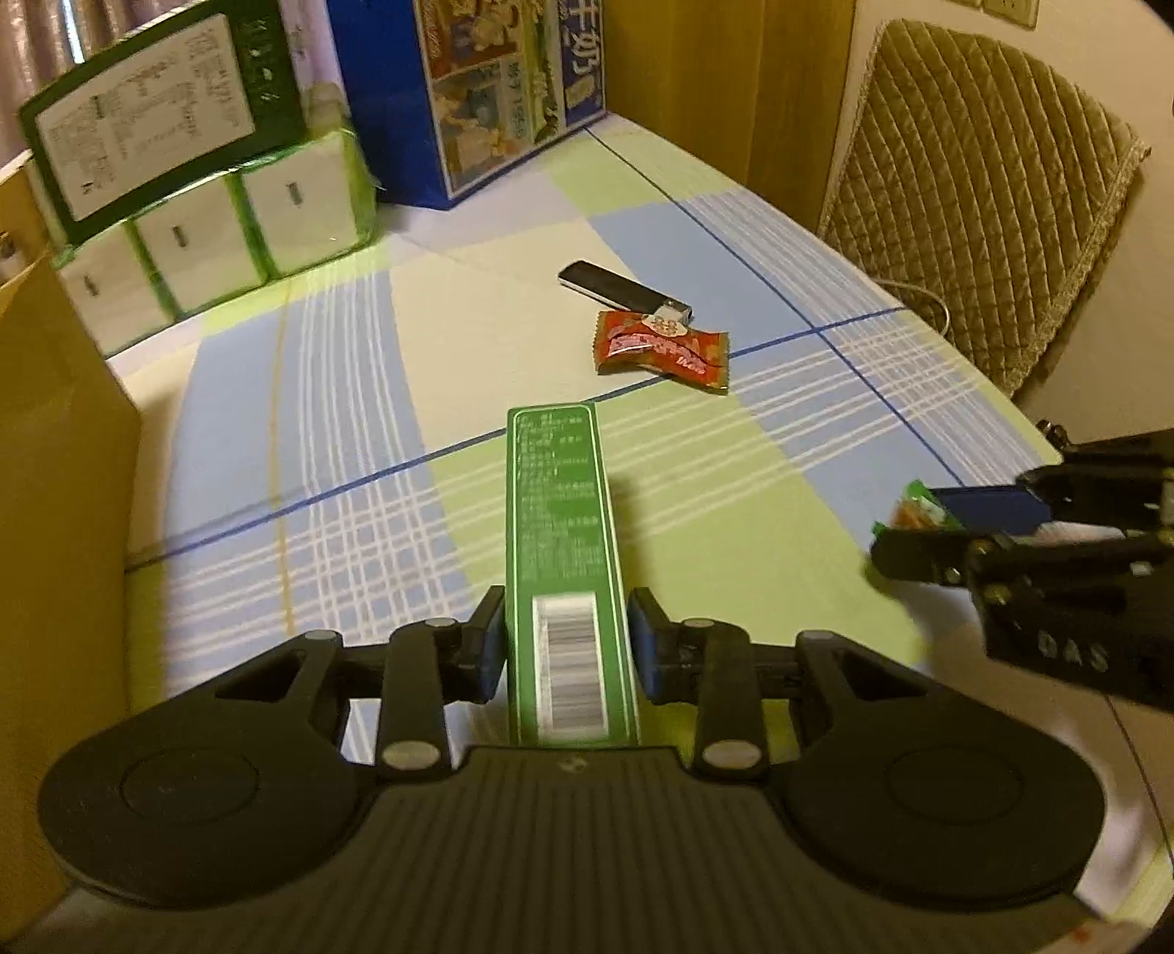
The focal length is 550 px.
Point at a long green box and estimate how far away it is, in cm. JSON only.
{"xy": [563, 543], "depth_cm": 14.1}
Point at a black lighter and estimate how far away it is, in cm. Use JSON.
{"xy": [621, 290], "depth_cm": 29.8}
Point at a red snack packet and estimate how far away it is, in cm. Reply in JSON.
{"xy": [660, 348], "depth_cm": 25.5}
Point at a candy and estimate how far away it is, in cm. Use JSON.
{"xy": [916, 509], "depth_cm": 17.5}
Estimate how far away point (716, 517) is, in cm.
21.5
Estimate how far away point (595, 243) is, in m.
0.35
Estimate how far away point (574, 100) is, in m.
0.47
